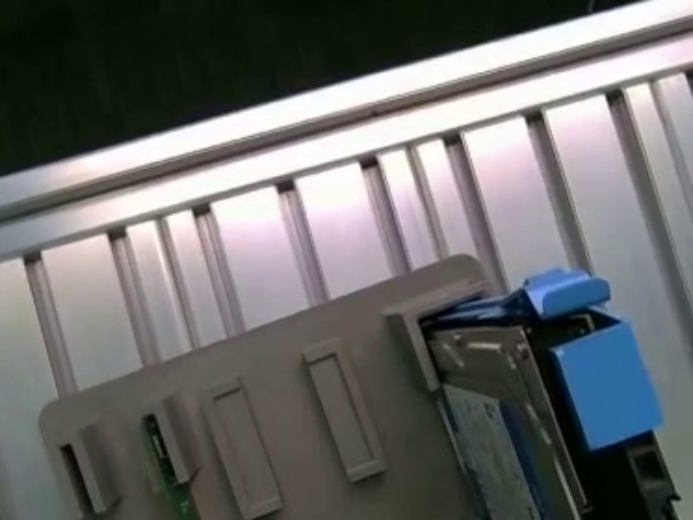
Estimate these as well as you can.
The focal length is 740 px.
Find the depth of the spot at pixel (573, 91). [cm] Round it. 35 cm
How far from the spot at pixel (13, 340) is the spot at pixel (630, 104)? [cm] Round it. 30 cm
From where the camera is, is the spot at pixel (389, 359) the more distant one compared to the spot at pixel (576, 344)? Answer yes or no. yes
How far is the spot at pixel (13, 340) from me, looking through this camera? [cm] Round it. 32 cm
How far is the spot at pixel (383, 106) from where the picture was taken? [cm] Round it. 34 cm
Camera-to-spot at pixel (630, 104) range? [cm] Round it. 35 cm
